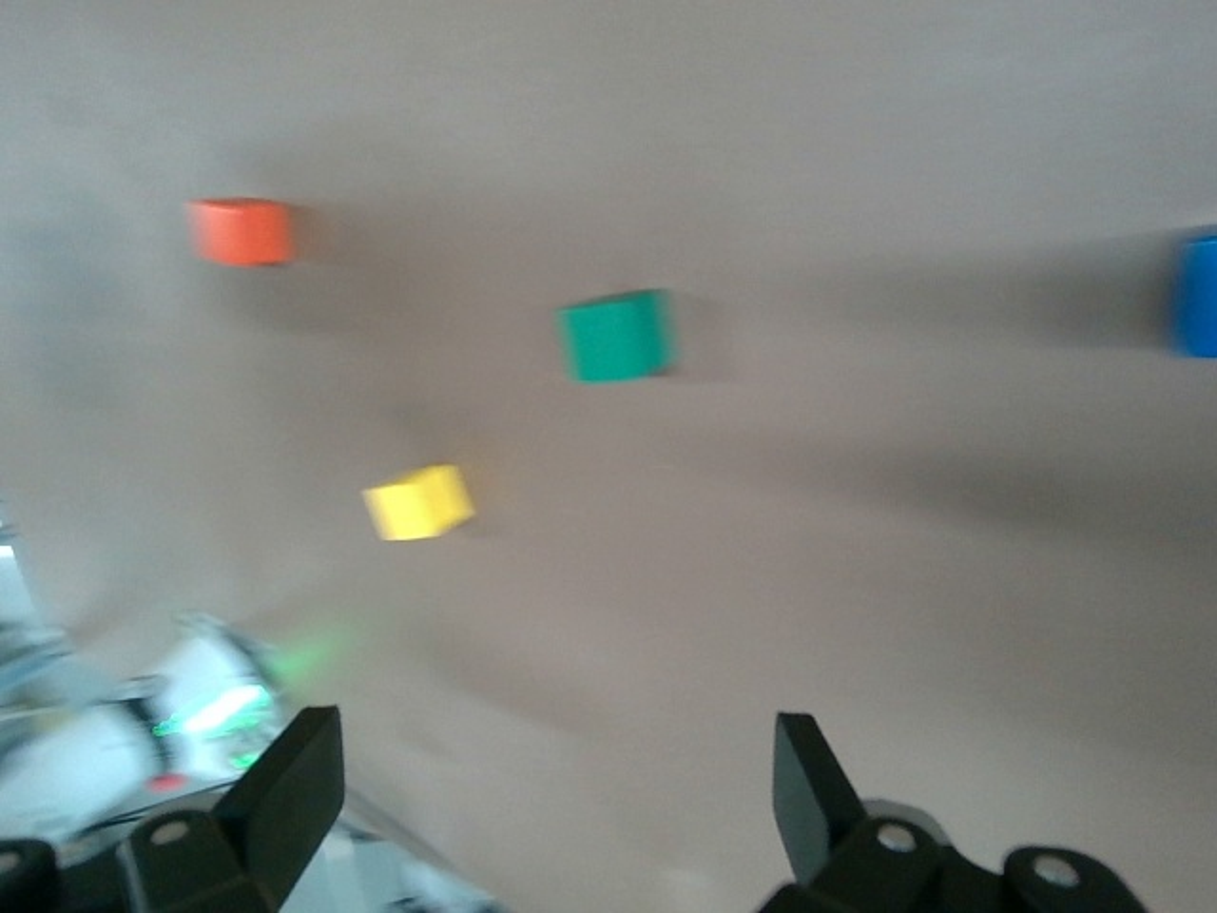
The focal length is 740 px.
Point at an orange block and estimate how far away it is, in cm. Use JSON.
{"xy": [238, 233], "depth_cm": 62.5}
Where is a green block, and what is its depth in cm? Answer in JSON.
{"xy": [615, 337], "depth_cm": 45.9}
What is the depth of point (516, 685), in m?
0.72
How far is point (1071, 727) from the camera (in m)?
0.44
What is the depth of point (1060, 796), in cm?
45.6
